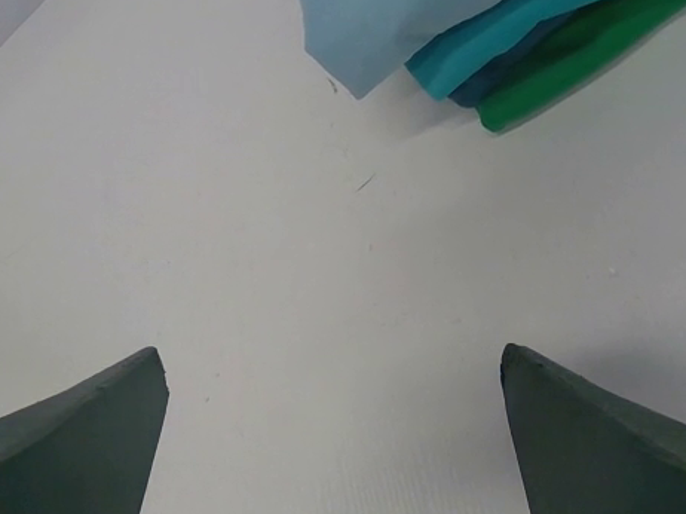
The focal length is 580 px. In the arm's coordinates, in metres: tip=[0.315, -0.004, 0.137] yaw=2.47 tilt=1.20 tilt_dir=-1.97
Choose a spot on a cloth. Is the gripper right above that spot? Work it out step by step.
Cloth: pixel (613, 24)
Going straight down, the gripper lands at: (503, 387)
Error right in the picture ≈ 0.064 m
Error up in the picture ≈ 0.139 m
Picture right, in the arm's axes = (cos(yaw), sin(yaw)) = (cos(2.47), sin(2.47)) = (-0.783, 0.622)
Picture up, in the arm's axes = (-sin(yaw), cos(yaw)) = (-0.622, -0.783)
Move = error right × picture right + error up × picture up = 0.064 × (-0.783, 0.622) + 0.139 × (-0.622, -0.783) = (-0.137, -0.069) m
New position = tip + move = (0.315, -0.004) + (-0.137, -0.069) = (0.178, -0.073) m
Length of the move = √((-0.137)² + (-0.069)²) = 0.153 m
Lined up (within 0.02 m)? 0.153 ≥ 0.02, so no
